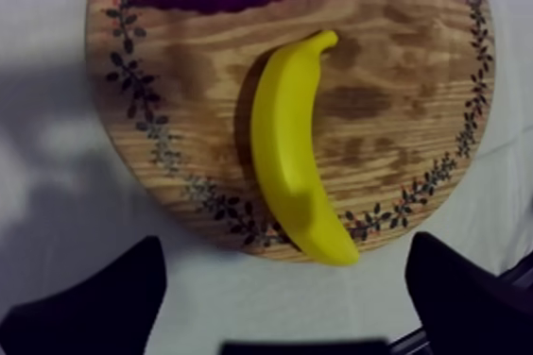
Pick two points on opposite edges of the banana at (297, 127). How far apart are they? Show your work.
Real size ≈ 13.5 cm
Endpoints: (289, 44), (310, 257)
Size in pixels = sqrt((310 - 289)^2 + (257 - 44)^2) = 214 px
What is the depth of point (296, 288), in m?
0.270
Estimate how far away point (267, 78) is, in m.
0.209
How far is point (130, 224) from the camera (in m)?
0.222
